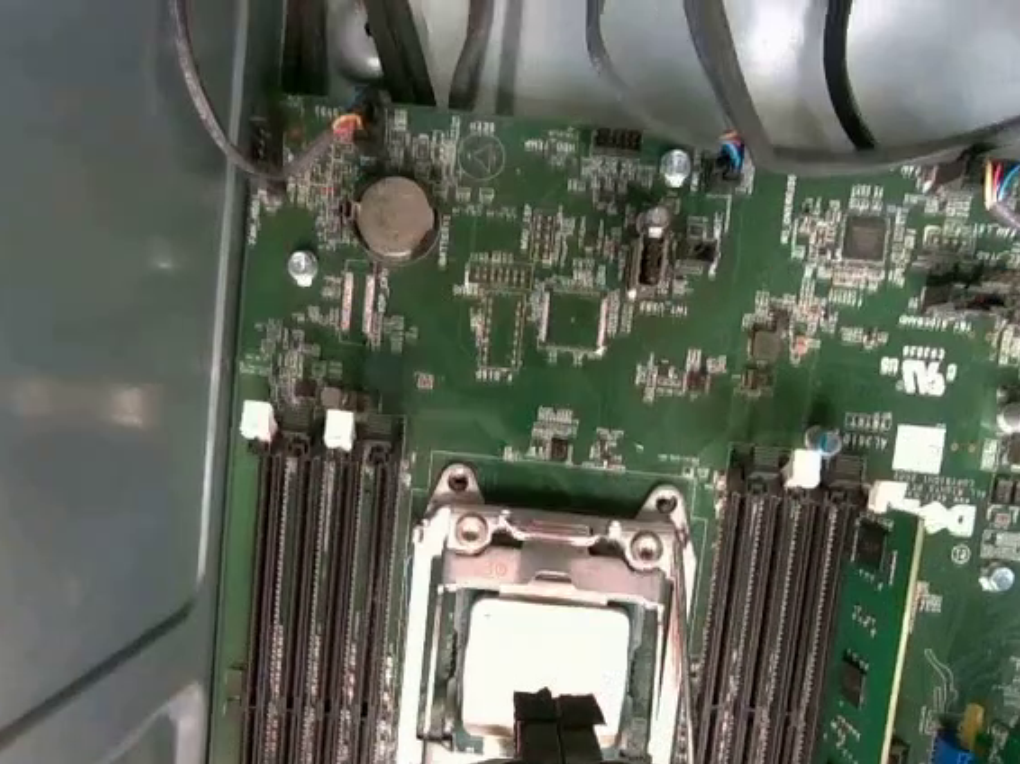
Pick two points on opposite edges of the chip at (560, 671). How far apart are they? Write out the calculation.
True size ~ 4.3 cm
Edge pixels: (464, 668), (626, 674)
Size in pixels = sqrt((626 - 464)**2 + (674 - 668)**2) = 162 px
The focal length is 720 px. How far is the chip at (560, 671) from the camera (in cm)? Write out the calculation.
Depth = focal length * true size / size in pixels = 720 * 4.3 / 162 = 19.1 cm
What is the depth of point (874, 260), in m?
0.19
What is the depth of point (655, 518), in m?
0.19
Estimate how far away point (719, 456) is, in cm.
19.1
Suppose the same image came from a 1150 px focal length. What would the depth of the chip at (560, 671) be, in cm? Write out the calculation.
Depth = focal length * true size / size in pixels = 1150 * 4.3 / 162 = 30.5 cm
